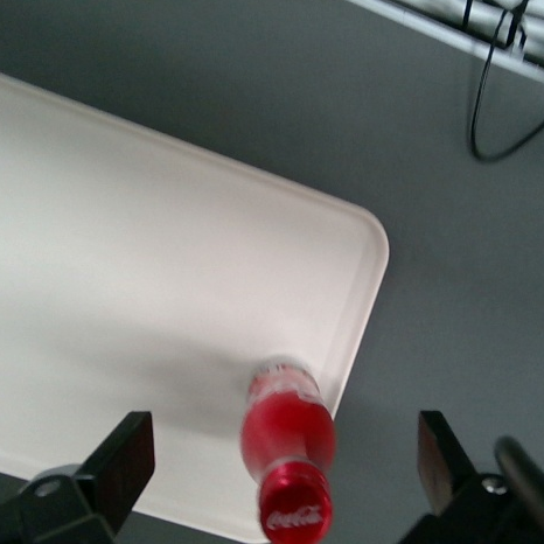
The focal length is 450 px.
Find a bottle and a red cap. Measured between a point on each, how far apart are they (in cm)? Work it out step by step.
Bottle: at (288, 427), depth ≈ 20.7 cm
Red cap: at (294, 492), depth ≈ 15.9 cm
Offset in the image plane ≈ 0.7 cm
Depth offset = 20.7 − 15.9 = 4.8 cm
Distance = √(offset in the image plane² + depth offset²) = √(0.7² + 4.8²) = 4.9 cm
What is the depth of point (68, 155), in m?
0.330
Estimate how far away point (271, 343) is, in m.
0.342
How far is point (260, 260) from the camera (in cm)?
34.4
